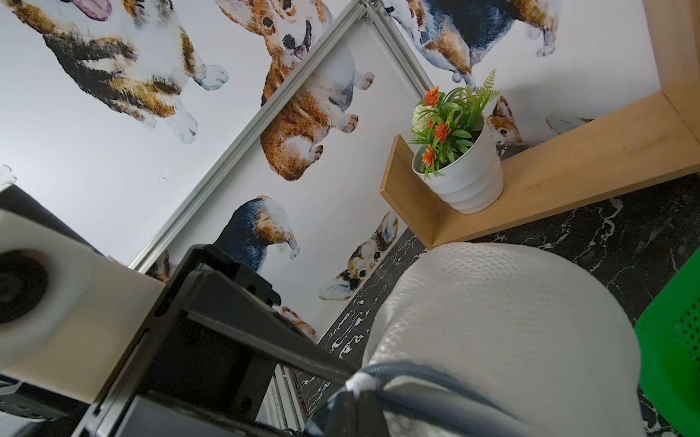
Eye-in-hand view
distance to the spot at 308,136 minus distance to the spot at 222,263 (inches) ... 21.4
the spot at 691,67 z-depth (inches) ... 11.3
the spot at 5,138 z-depth (inches) ... 20.2
the spot at 131,194 camera range (inches) ... 23.2
straight-line distance the spot at 131,194 to the spot at 308,136 (inches) ... 14.5
sensor-to-spot at 40,84 distance (inches) ... 20.4
the spot at 684,222 camera distance (inches) ... 14.2
range the spot at 40,84 to the spot at 222,263 (inches) ... 24.2
